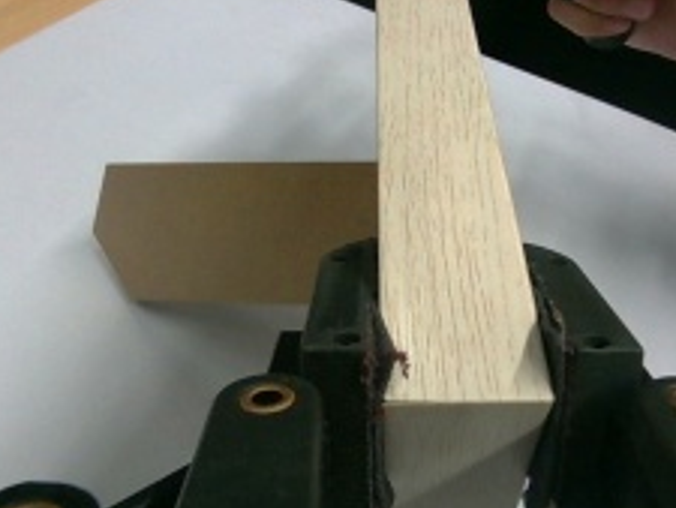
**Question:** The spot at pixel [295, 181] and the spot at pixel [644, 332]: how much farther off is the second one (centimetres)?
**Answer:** I'd say 9.3 centimetres.

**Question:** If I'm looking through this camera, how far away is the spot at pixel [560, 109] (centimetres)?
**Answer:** That's 50.8 centimetres.

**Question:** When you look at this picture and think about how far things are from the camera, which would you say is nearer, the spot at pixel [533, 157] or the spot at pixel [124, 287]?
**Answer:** Going with the spot at pixel [124, 287].

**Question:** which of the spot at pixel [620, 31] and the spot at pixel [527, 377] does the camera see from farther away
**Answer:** The spot at pixel [620, 31] is deeper.

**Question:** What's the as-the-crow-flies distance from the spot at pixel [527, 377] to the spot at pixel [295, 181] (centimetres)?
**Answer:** Around 19.3 centimetres.

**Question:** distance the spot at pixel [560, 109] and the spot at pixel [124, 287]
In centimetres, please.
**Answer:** Around 36.1 centimetres, point to point.

